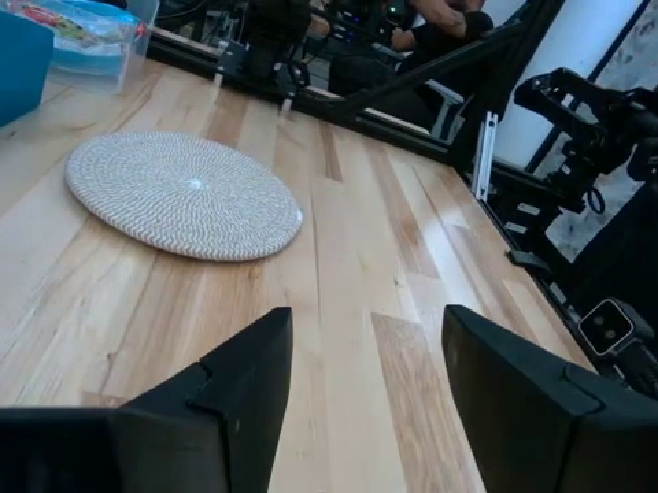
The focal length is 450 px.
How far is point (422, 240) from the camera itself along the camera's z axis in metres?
0.494

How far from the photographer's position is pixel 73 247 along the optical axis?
0.286 m

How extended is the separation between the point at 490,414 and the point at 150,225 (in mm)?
291

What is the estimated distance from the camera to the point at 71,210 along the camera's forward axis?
313 millimetres

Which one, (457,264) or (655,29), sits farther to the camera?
(655,29)

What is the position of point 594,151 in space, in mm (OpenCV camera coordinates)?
(476, -171, 790)

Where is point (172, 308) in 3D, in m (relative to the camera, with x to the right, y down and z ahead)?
(-0.097, 0.039, 0.275)

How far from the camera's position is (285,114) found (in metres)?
0.672

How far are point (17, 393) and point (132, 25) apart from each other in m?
0.460

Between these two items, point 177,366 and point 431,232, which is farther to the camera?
point 431,232

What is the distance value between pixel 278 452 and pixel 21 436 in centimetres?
21.1

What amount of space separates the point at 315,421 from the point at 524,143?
350.4cm

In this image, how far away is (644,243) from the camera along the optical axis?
216.6 centimetres

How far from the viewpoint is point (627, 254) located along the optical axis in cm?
223.8

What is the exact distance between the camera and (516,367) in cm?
7.2

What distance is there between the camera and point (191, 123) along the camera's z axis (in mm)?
513
